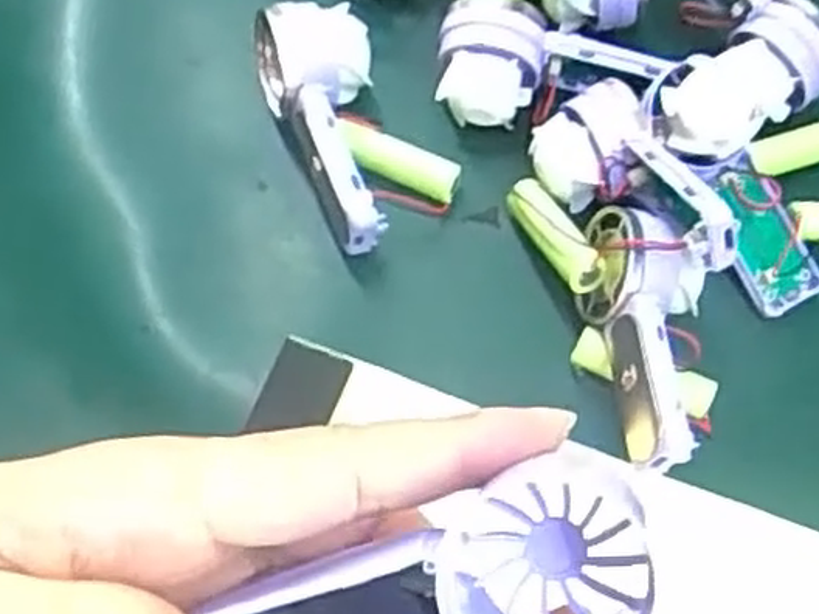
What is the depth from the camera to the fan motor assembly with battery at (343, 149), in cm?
39.1
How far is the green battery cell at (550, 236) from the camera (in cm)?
38.0
